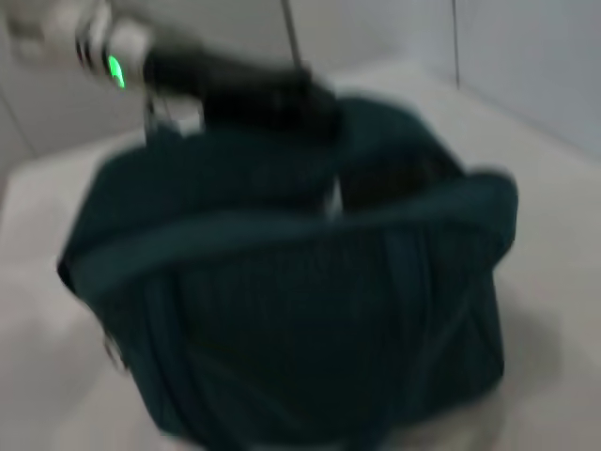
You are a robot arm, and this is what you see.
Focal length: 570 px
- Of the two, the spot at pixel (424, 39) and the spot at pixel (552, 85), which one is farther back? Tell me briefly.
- The spot at pixel (424, 39) is further.
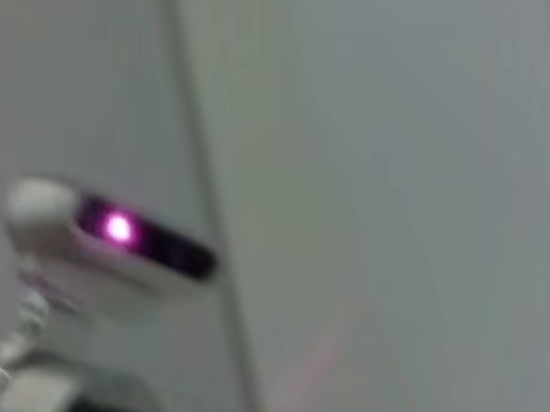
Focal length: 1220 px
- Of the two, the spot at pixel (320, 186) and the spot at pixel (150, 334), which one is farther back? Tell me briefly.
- The spot at pixel (150, 334) is further.
